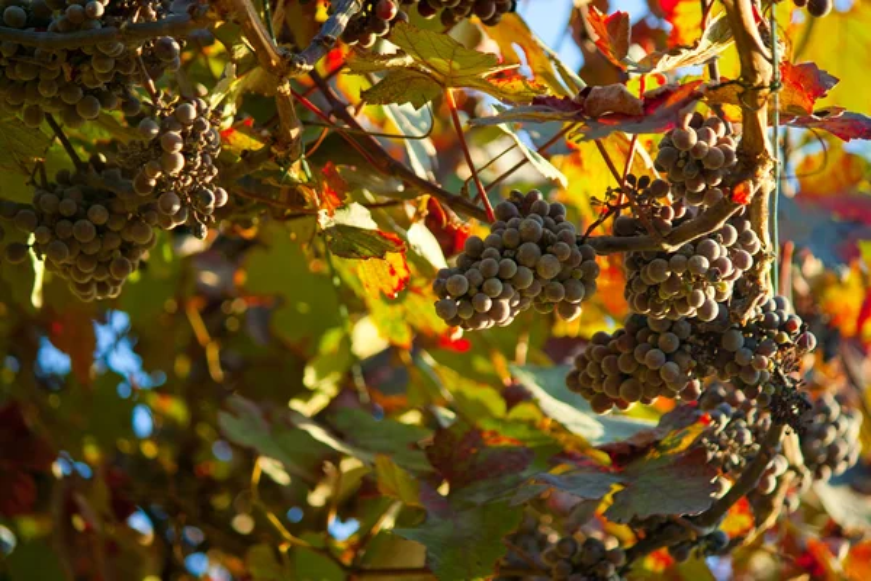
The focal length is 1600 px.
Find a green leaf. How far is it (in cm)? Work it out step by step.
Pixel: (439, 70)
Endpoints: (350, 61), (542, 87)
Size in the image = √((542 - 350)² + (87 - 61)²) = 194 px
Actual size ≈ 10.5 cm
Distance from the camera = focal length · actual size / size in the image = 1600 · 10.5 / 194 = 86.6 cm
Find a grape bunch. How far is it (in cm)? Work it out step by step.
Pixel: (518, 267)
Endpoints: (436, 307), (585, 244)
Size in the image = √((585 - 436)² + (307 - 244)²) = 162 px
Actual size ≈ 8.3 cm
Distance from the camera = focal length · actual size / size in the image = 1600 · 8.3 / 162 = 82.0 cm
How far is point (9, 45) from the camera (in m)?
0.819
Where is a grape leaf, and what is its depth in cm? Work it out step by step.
Pixel: (597, 128)
Endpoints: (472, 122), (701, 96)
Size in the image = √((701 - 472)² + (122 - 96)²) = 230 px
Actual size ≈ 11.3 cm
Distance from the camera = focal length · actual size / size in the image = 1600 · 11.3 / 230 = 78.6 cm
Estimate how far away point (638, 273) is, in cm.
83.2
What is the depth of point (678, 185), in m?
0.809
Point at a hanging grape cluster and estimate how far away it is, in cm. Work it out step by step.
Pixel: (691, 358)
Endpoints: (566, 378), (813, 337)
Size in the image = √((813 - 566)² + (378 - 337)²) = 250 px
Actual size ≈ 13.7 cm
Distance from the camera = focal length · actual size / size in the image = 1600 · 13.7 / 250 = 87.7 cm
